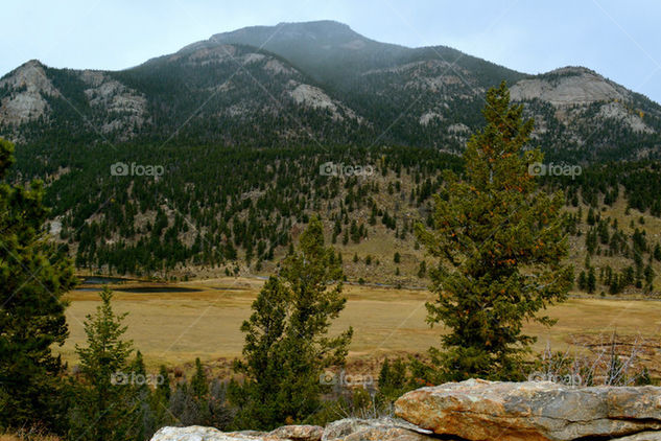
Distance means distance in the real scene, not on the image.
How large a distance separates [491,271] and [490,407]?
9.13m

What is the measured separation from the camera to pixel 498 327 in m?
16.3

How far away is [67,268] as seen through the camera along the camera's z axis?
1587cm

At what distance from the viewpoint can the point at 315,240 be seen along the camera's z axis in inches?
973

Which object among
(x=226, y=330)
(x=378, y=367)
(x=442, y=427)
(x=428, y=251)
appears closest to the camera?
(x=442, y=427)

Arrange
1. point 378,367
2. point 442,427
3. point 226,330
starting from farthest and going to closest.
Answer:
point 226,330 → point 378,367 → point 442,427

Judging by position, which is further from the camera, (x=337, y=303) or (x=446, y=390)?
(x=337, y=303)

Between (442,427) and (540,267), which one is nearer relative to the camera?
(442,427)

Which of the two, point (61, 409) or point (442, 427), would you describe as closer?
point (442, 427)

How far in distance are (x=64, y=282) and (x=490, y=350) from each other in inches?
597

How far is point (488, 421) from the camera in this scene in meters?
8.24

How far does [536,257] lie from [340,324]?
43.4 meters

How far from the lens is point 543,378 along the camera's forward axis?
45.9ft

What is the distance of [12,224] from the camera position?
50.6ft

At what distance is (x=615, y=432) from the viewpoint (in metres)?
7.99

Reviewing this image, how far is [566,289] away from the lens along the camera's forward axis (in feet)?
53.6

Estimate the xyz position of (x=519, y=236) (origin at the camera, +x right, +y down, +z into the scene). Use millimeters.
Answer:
(6503, 535, 15834)

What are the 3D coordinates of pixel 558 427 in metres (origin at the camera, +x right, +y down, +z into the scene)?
(3.82, 3.46, 7.94)

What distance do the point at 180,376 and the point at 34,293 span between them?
82.0 feet

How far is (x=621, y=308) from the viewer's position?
2865 inches

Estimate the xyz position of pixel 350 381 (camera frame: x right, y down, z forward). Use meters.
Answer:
(1.42, 11.45, 33.36)

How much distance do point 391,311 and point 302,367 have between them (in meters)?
46.6

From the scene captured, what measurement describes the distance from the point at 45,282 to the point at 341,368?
2390 cm
